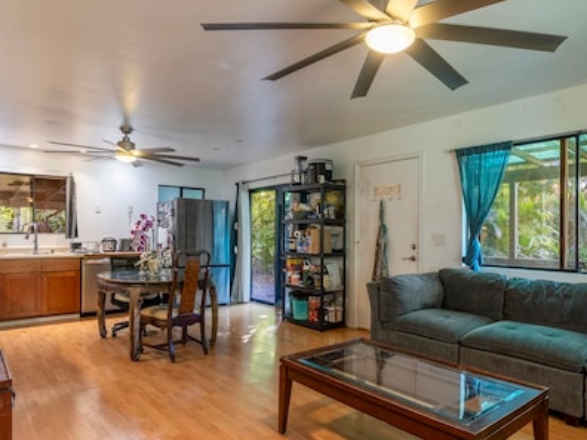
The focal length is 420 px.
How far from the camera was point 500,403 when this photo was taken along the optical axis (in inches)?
73.5

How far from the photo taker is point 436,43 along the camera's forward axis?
105 inches

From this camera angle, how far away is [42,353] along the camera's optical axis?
4385 millimetres

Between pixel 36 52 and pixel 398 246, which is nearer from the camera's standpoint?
pixel 36 52

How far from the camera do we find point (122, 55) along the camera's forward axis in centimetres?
302

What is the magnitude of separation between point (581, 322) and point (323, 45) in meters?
2.69

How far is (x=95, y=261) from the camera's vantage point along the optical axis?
606cm

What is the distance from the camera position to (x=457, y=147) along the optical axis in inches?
165

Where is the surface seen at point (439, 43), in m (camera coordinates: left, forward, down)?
(-0.93, 2.66, -1.11)

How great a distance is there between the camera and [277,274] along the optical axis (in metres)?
6.92

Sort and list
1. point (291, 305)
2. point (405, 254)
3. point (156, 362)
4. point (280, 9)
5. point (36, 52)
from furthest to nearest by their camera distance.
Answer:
1. point (291, 305)
2. point (405, 254)
3. point (156, 362)
4. point (36, 52)
5. point (280, 9)

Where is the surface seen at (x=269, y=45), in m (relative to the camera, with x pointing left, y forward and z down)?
(0.14, 2.75, -1.10)

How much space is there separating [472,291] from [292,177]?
2879 millimetres

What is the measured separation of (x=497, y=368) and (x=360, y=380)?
127cm

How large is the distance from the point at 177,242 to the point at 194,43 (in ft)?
14.0

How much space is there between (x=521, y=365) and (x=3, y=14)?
12.4 feet

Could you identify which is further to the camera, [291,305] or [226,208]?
[226,208]

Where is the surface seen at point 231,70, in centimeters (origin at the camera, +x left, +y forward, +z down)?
(43, 319, -108)

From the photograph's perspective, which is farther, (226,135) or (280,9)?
(226,135)

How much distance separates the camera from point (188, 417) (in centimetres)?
282

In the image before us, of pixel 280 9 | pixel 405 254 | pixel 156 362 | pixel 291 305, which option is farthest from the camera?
pixel 291 305

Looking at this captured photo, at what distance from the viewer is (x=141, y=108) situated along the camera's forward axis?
13.8ft

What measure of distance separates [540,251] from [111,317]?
5.46m
